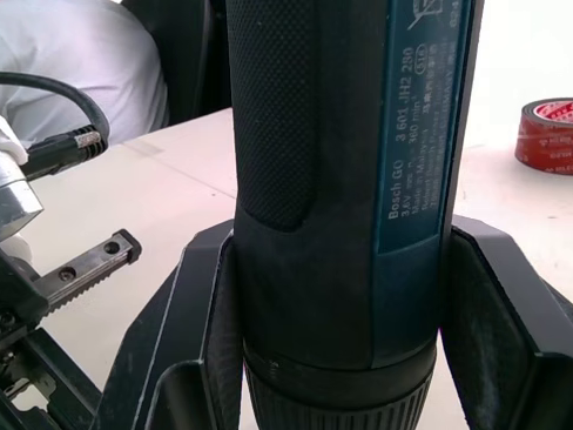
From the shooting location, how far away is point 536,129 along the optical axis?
0.43m

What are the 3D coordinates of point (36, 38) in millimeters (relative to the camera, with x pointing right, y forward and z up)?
(-456, 828, 323)

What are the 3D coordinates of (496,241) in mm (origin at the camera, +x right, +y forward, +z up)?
(34, 75, -4)

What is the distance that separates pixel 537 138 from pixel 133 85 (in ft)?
2.42

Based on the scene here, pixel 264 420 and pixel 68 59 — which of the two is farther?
pixel 68 59

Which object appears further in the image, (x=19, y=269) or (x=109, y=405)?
(x=19, y=269)

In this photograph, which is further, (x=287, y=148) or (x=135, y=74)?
(x=135, y=74)

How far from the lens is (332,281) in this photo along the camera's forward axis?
6.9 cm

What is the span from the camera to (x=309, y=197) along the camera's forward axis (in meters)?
0.07

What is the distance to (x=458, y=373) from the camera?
7.9 cm

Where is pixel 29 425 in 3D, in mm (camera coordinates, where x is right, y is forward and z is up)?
(-71, 125, -58)

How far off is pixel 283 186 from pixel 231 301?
0.02m

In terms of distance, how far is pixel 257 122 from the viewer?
0.07m

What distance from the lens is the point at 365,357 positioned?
74mm

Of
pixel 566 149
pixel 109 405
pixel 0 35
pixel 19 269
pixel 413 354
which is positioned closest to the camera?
pixel 109 405

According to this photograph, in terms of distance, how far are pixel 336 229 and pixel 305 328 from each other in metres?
0.02

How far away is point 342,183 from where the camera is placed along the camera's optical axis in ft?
0.21

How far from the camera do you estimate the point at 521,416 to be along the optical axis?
6.1 centimetres

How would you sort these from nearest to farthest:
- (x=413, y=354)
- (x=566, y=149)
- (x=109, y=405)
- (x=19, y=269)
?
1. (x=109, y=405)
2. (x=413, y=354)
3. (x=19, y=269)
4. (x=566, y=149)

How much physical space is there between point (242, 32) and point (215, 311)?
4.0cm

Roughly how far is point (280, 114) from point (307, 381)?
0.04m

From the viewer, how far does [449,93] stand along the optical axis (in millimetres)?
62

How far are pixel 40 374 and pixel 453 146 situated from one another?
5.35 inches
